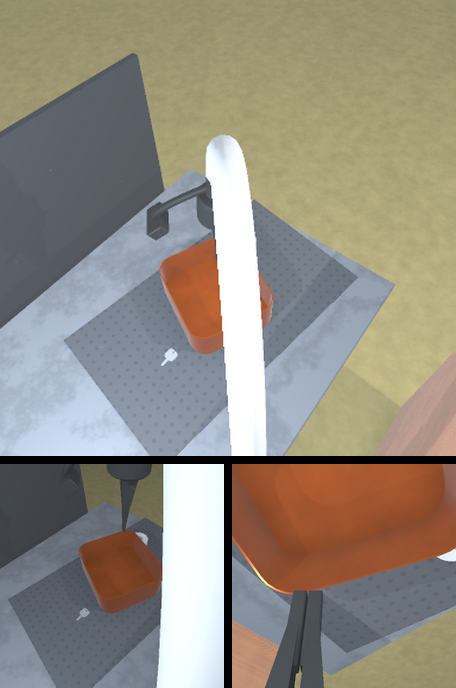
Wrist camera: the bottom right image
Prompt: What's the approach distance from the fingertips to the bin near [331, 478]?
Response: 0.196 m

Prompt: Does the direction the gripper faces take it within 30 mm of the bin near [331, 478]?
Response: Yes

